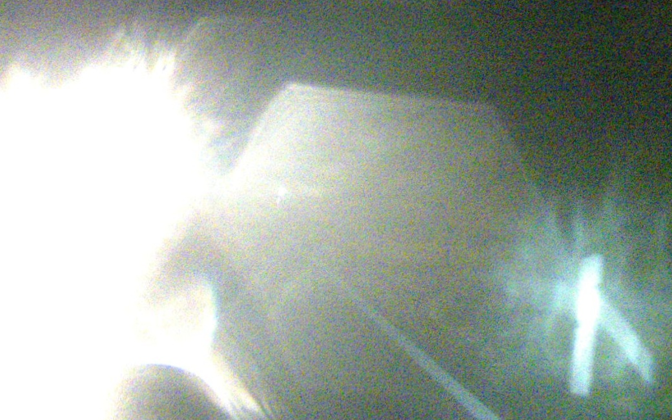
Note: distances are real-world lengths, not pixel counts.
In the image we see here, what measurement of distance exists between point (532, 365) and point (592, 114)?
2505 centimetres

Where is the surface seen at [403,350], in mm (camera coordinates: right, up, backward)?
(534, -1117, -17769)

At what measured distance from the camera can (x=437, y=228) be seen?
42.5m

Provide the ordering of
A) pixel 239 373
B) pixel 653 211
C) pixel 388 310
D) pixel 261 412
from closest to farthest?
pixel 261 412 → pixel 239 373 → pixel 388 310 → pixel 653 211

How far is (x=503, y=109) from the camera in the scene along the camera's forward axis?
164 ft

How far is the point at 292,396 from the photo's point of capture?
44.9ft

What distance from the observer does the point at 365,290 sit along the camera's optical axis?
993 inches

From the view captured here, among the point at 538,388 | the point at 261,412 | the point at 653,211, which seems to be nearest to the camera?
the point at 261,412

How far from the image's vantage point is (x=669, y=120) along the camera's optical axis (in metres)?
37.7

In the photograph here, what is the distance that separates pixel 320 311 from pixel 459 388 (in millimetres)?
6864

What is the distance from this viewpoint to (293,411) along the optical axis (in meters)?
13.0

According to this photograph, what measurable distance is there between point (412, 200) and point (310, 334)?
33493 millimetres

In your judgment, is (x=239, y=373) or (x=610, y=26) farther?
(x=610, y=26)

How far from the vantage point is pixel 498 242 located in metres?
33.7

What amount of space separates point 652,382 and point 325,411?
289cm

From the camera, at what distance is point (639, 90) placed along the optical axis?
118ft

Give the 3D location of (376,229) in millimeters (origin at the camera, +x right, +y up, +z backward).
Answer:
(825, -390, -45308)

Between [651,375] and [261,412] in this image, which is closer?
[261,412]

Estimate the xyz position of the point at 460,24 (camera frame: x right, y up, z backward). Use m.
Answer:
(2.82, 4.17, -50.13)

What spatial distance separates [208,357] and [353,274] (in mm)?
11660

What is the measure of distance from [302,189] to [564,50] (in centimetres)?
2076

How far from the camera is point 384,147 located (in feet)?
227
